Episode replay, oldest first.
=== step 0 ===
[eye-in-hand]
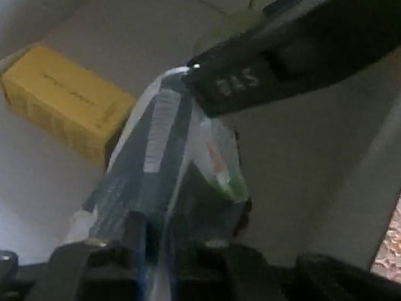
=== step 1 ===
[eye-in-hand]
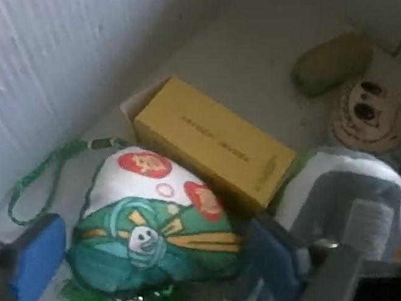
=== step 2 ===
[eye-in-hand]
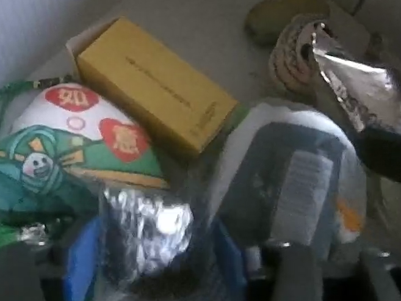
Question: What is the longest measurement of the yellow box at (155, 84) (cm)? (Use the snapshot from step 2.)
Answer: 7.1

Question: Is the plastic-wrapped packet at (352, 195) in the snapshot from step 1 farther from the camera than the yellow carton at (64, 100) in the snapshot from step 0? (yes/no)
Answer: no

